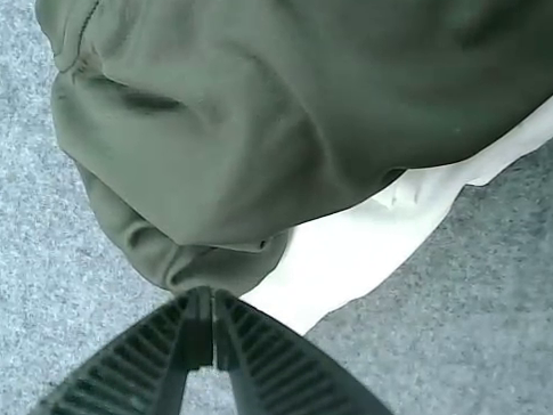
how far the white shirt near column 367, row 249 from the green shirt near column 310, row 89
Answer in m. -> ~0.077 m
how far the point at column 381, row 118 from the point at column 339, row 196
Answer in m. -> ~0.032 m
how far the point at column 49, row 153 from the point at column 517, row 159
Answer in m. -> ~0.232 m
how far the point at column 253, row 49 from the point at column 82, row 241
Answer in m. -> ~0.160 m
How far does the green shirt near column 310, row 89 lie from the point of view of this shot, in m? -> ~0.171 m
